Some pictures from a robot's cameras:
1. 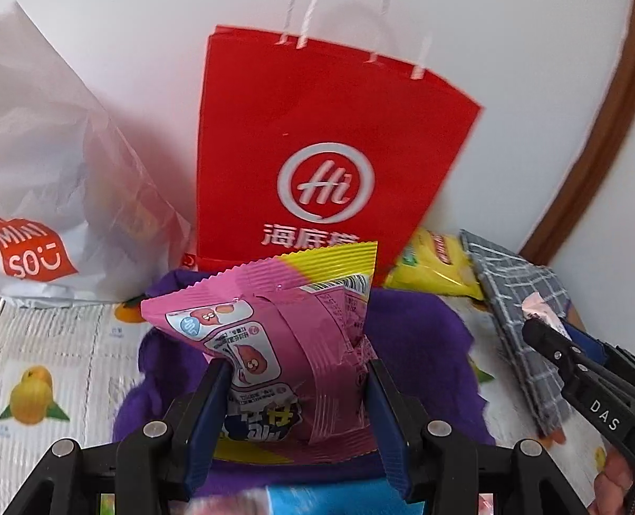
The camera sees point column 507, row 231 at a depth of 59.6 cm.
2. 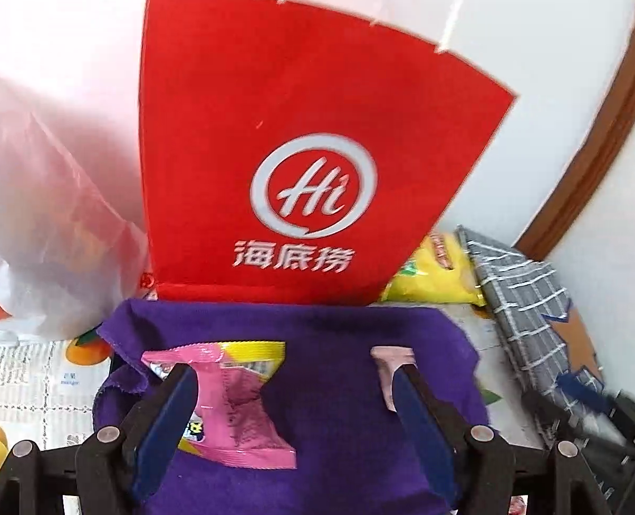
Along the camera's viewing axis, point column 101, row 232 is 21.6 cm out.
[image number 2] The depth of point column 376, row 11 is 23.5 cm.
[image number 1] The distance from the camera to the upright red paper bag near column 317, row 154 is 25.9 cm.
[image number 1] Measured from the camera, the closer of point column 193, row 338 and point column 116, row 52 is point column 193, row 338.
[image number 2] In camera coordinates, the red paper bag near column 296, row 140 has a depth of 18.0 cm.
